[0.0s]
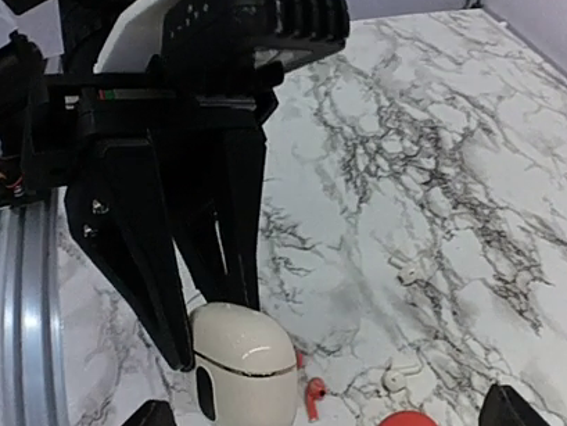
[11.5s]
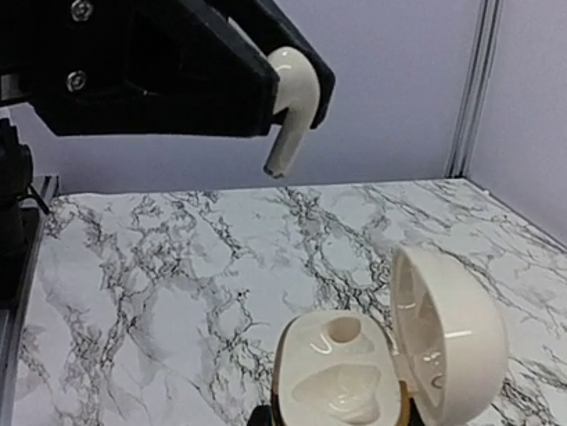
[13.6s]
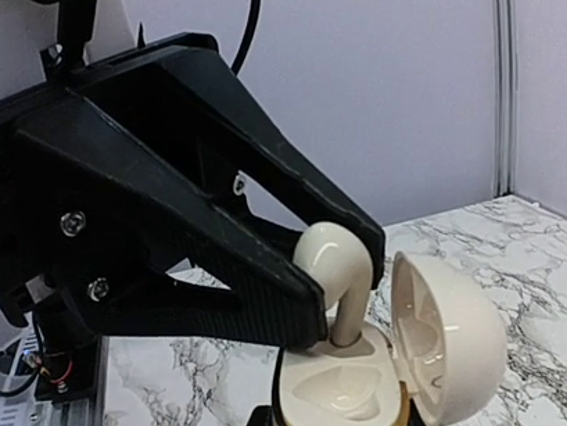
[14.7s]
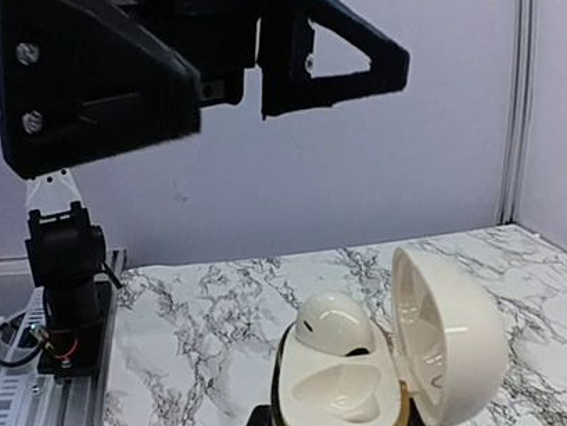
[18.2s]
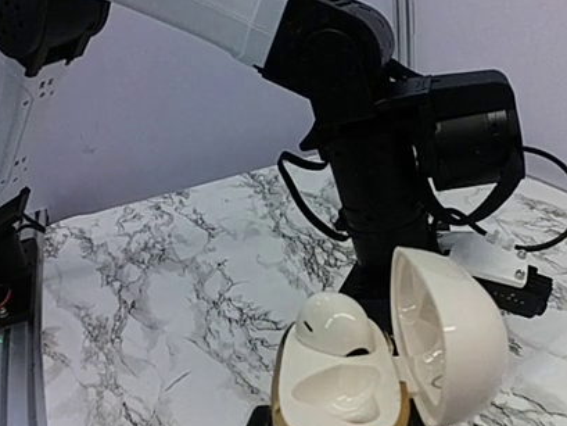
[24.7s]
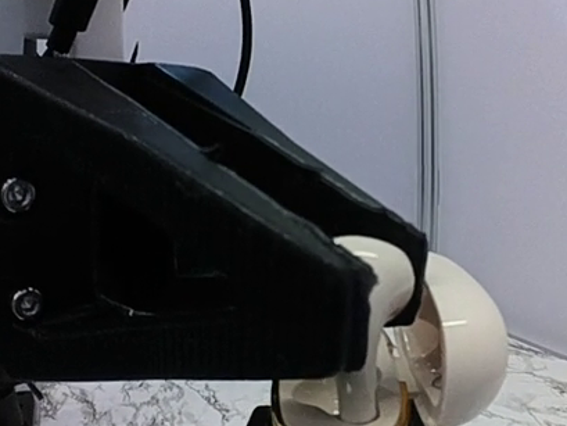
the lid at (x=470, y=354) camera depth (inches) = 2.6
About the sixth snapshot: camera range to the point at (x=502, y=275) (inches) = 30.4
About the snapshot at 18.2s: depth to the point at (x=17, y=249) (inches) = 20.6
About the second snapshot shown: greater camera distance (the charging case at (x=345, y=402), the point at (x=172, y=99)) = point at (x=172, y=99)
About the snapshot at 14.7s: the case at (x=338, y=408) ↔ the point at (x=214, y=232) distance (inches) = 28.1
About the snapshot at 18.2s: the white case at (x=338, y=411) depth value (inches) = 2.9
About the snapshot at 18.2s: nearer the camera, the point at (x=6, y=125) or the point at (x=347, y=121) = point at (x=347, y=121)
